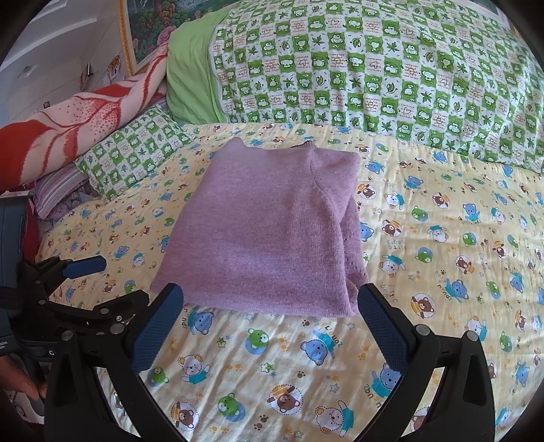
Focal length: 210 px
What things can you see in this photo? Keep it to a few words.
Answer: Folded purple cloth, patterned sheets, blankets, robotic grippers
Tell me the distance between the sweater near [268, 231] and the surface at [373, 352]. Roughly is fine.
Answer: ~6 inches
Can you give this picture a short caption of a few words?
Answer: Grippers reaching toward folded purple fabric
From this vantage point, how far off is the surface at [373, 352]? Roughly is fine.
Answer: ~5 inches
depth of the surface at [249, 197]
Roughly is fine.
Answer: ~9 inches
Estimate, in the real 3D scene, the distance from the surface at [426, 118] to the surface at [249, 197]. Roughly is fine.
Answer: ~15 inches
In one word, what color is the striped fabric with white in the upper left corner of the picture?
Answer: Red
